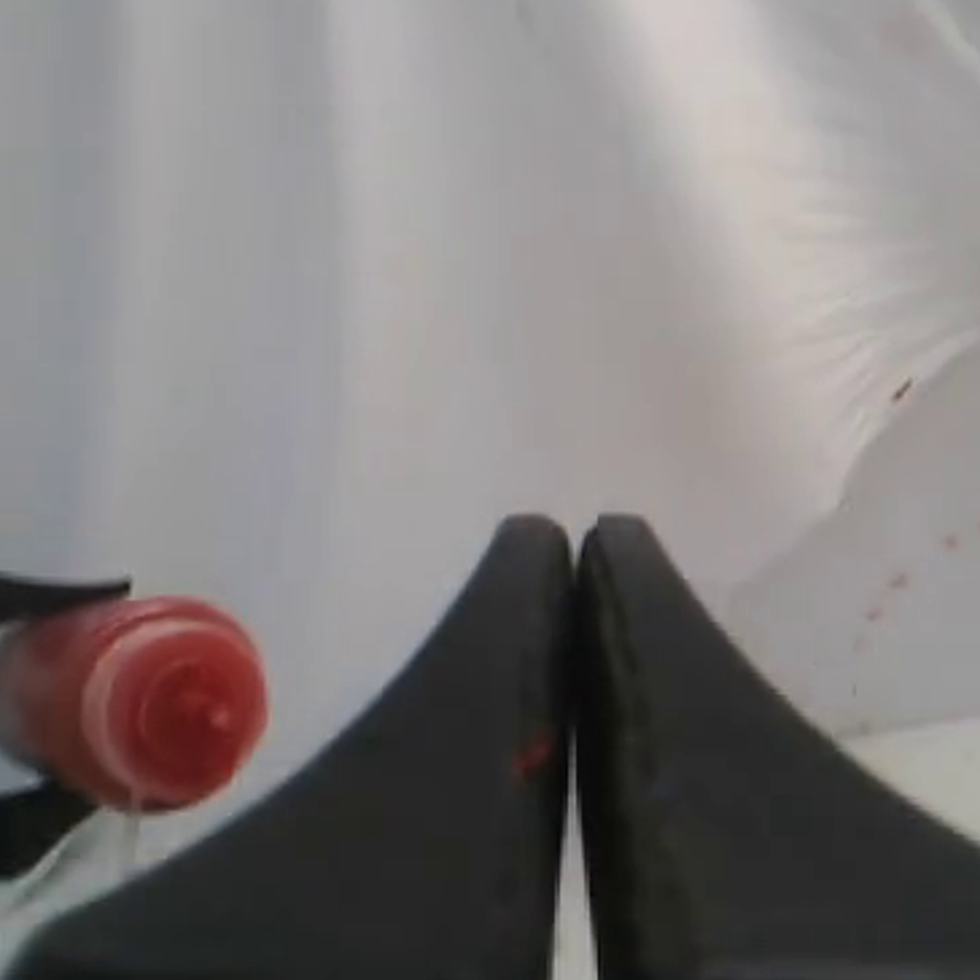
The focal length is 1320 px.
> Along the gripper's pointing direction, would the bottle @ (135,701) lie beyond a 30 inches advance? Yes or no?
no
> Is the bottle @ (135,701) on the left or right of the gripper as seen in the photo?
left
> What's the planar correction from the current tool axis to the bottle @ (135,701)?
left: 5.4 inches, down: 8.1 inches
